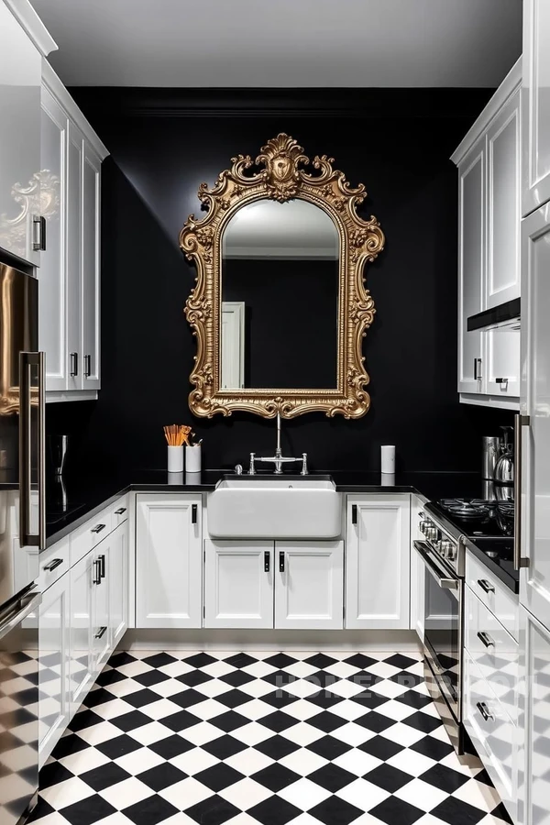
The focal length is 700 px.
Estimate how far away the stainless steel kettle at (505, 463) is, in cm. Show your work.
Opposite edges: (504, 427), (503, 500)
Real size ≈ 33.5 cm
Size in pixels = sqrt((504 - 503)^2 + (500 - 427)^2) = 73 px
Distance = focal length * real size / size in pixels = 700 * 33.5 / 73 = 321.2 cm
